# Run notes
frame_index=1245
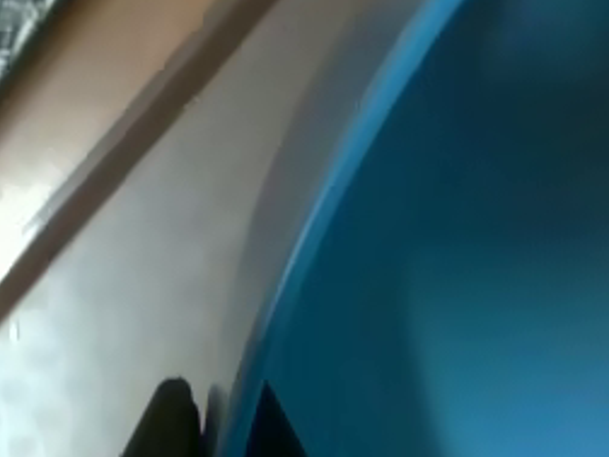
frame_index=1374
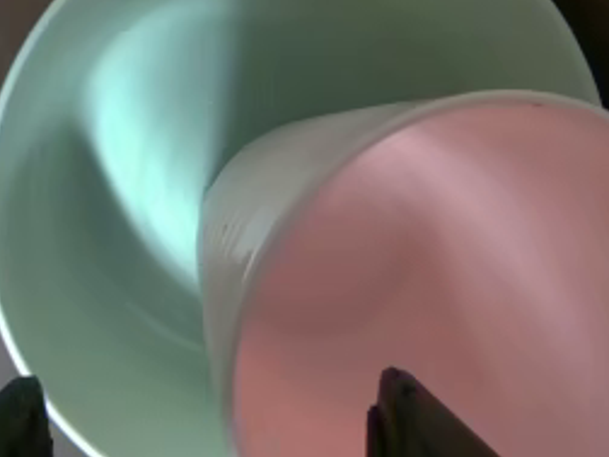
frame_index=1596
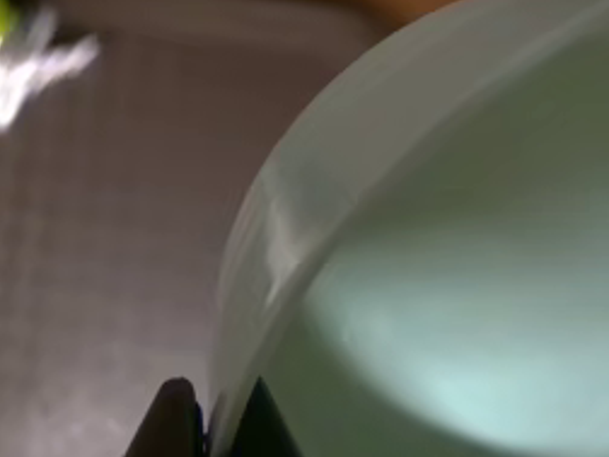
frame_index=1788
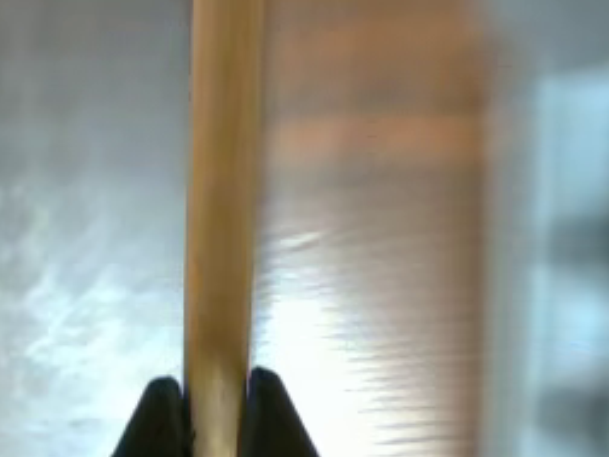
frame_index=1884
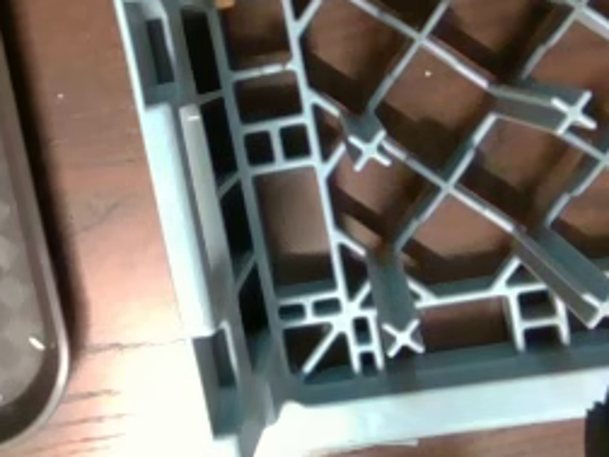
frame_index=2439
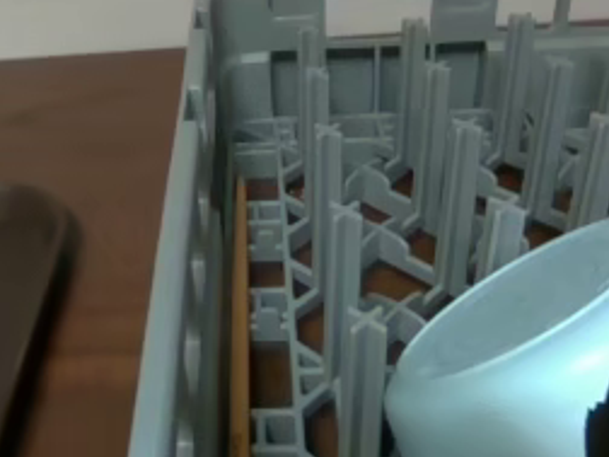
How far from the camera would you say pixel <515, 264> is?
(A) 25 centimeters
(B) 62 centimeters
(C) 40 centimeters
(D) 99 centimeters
(A) 25 centimeters
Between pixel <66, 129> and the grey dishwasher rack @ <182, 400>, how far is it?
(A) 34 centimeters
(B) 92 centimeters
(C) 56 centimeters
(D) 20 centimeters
(A) 34 centimeters
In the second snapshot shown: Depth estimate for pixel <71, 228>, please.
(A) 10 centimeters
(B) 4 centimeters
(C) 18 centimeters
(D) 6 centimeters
(C) 18 centimeters
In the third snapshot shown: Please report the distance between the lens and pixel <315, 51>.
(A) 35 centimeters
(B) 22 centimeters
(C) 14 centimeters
(A) 35 centimeters
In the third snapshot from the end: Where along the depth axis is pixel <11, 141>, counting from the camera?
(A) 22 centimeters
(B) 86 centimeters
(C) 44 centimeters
(A) 22 centimeters
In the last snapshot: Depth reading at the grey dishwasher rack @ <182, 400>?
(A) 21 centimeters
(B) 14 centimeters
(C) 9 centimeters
(A) 21 centimeters
